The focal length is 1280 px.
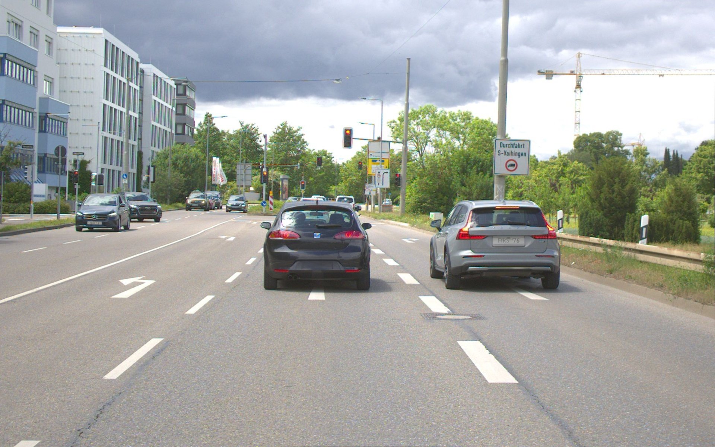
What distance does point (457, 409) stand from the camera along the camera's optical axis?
368 inches

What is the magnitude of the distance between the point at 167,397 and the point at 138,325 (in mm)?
5418

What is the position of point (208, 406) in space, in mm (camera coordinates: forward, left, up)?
(9266, 1064, -1353)

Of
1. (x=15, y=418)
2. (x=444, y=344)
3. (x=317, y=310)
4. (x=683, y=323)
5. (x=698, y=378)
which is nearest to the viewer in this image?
(x=15, y=418)

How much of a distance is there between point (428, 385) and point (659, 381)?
76.3 inches

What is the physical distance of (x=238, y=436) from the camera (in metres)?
8.14

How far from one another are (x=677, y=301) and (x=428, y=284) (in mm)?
5518

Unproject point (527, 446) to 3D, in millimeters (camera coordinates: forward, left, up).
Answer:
(7895, -1065, -1398)

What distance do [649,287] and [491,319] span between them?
4.78 meters

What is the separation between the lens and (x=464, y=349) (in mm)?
12931

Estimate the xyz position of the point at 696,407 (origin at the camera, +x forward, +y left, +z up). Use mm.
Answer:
(9364, -2506, -1374)

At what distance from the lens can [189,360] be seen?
11864 millimetres

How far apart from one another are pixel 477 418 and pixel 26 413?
3.15 meters

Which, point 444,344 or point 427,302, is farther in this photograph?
point 427,302

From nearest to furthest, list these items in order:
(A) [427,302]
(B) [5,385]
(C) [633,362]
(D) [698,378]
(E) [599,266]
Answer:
(B) [5,385] → (D) [698,378] → (C) [633,362] → (A) [427,302] → (E) [599,266]

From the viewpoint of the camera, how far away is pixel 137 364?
37.8 ft

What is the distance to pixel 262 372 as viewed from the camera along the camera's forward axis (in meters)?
11.0

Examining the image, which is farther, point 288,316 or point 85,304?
point 85,304

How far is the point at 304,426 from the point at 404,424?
684mm

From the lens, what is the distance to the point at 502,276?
65.6 ft

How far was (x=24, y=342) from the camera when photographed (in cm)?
1304

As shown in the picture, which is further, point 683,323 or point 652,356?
point 683,323

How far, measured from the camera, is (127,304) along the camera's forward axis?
1758cm
